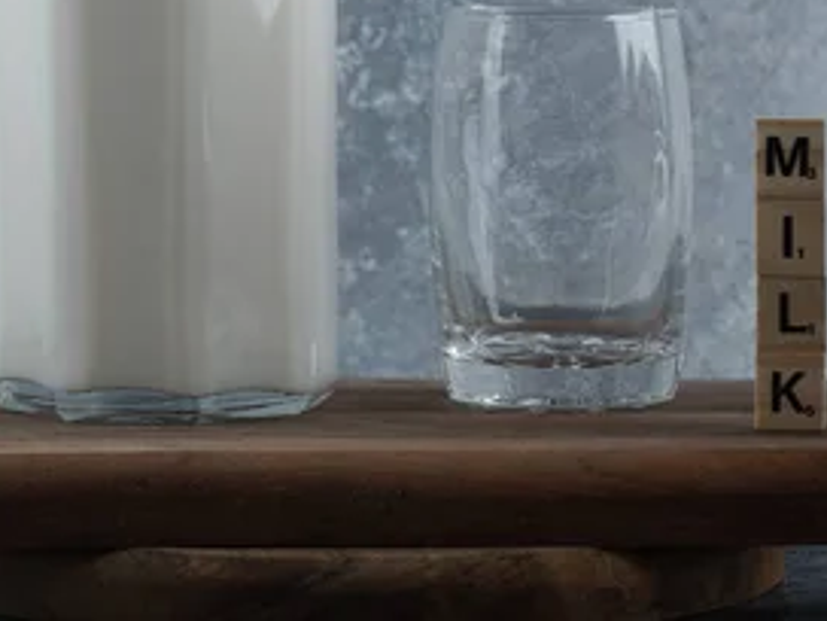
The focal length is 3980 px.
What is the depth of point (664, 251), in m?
1.06
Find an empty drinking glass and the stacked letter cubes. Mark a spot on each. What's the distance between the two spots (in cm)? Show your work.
Empty drinking glass: pixel (560, 205), depth ~ 105.5 cm
Stacked letter cubes: pixel (792, 275), depth ~ 105.0 cm
Difference across the image ~ 6.3 cm
Depth difference = 105.5 - 105.0 = 0.5 cm
Distance = sqrt(difference across the image**2 + depth difference**2) = sqrt(6.3**2 + 0.5**2) = 6.3 cm
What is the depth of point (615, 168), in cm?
105.6
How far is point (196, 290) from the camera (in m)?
1.05
